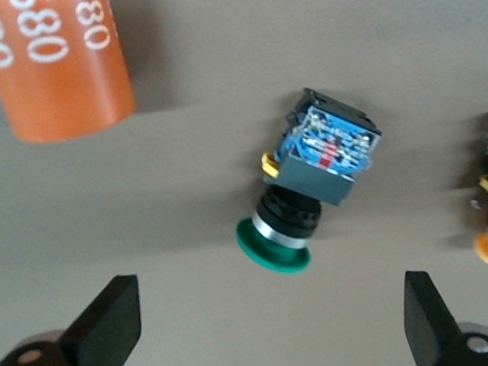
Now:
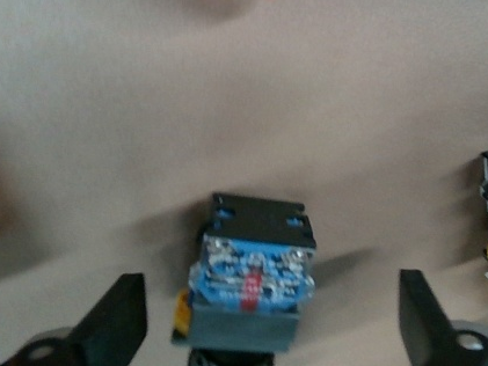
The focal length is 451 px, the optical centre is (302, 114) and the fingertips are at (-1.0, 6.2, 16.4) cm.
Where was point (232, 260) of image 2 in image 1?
[325, 128]
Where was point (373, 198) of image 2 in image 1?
[413, 122]
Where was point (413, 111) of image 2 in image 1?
[457, 66]
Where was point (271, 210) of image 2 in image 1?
[347, 108]
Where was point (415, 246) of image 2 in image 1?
[429, 166]
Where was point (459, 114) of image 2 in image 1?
out of view
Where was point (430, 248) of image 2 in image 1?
[439, 171]
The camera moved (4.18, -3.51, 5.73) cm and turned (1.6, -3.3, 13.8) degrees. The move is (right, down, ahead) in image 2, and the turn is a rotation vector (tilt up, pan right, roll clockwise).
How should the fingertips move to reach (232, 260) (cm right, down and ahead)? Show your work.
Same point in image 1: (325, 128)
Lens distortion: small
Without the rotation = (325, 128) rotated by (-1.6, 3.3, -13.8) degrees = (355, 132)
Disparity in y = 132 - 260 = -128 px
Pixels from centre = 132 - 114 = 18 px
Depth = (focal length × move down - pixels from centre × move ahead) / disparity = (451 × (-3.51) - 18 × 5.73) / (-128) = (-1583.01 - 103.14) / (-128) = -1686.15 / (-128) = 13.2 cm
Right of the camera = (x - centre x) × depth / focal length = (232 - 302) × 13.2 / 451 = -2.0 cm
Down from the camera = (y - centre y) × depth / focal length = (260 - 114) × 13.2 / 451 = 4.3 cm
From the fingertips = (right, down, depth) - fingertips = (-2.0, 4.3, 13.2) - (-1.0, 6.2, 16.4) = (-1.0, -1.9, -3.2) cm
Between the fingers? no
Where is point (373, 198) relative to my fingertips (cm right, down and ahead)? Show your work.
Same point in image 1: (413, 122)
Lens distortion: small
Without the rotation = (413, 122) rotated by (-1.6, 3.3, -13.8) degrees = (441, 104)
Disparity in y = 104 - 198 = -94 px
Pixels from centre = 104 - 114 = -10 px
Depth = (focal length × move down - pixels from centre × move ahead) / disparity = (451 × (-3.51) - (-10) × 5.73) / (-94) = (-1583.01 - (-57.3)) / (-94) = -1525.71 / (-94) = 16.2 cm
Right of the camera = (x - centre x) × depth / focal length = (373 - 302) × 16.2 / 451 = 2.6 cm
Down from the camera = (y - centre y) × depth / focal length = (198 - 114) × 16.2 / 451 = 3.0 cm
From the fingertips = (right, down, depth) - fingertips = (2.6, 3.0, 16.2) - (-1.0, 6.2, 16.4) = (3.6, -3.2, -0.2) cm
Between the fingers? no
